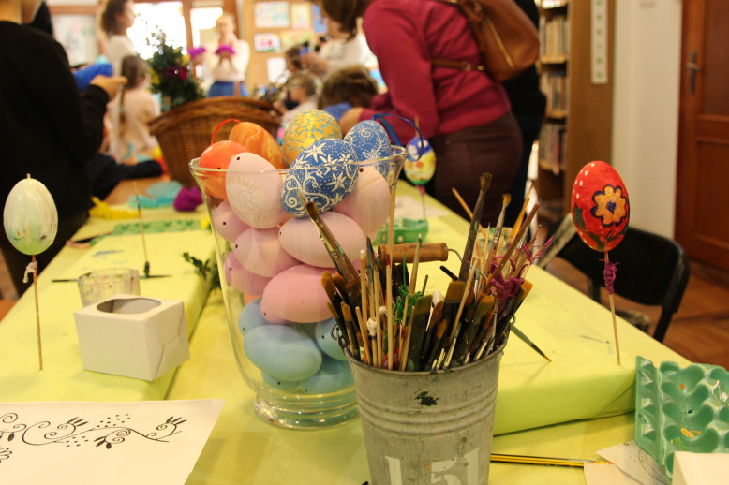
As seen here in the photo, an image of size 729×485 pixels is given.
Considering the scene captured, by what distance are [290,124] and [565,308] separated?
0.57m

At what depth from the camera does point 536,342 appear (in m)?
0.93

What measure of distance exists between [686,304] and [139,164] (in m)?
2.57

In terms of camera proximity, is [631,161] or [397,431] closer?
[397,431]

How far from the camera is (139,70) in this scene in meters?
3.63

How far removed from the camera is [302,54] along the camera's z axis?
141 inches

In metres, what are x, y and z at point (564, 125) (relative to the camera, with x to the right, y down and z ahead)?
(1.50, -0.87, 4.95)

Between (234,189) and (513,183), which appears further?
(513,183)

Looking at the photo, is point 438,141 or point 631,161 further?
point 631,161

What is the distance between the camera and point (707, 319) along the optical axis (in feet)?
9.40

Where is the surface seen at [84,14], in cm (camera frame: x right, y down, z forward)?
(-314, -256, 763)

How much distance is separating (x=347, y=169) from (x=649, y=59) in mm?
3677

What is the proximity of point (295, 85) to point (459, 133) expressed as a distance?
1.44 metres

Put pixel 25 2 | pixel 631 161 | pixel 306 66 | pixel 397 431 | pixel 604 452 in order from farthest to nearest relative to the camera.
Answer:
pixel 631 161 → pixel 306 66 → pixel 25 2 → pixel 604 452 → pixel 397 431

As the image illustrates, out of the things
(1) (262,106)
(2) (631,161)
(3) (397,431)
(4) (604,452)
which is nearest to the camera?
(3) (397,431)

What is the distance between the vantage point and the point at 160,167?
2.96m

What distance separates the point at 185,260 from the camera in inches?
57.5

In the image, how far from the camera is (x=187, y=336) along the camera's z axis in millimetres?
1073

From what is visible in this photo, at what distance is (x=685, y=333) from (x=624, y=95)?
198 cm

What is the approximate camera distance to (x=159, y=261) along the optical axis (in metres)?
1.49

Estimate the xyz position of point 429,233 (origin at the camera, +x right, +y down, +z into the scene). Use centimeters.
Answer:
(16, -2, 161)

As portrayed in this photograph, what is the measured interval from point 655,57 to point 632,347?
3314mm

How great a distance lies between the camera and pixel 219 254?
95 centimetres
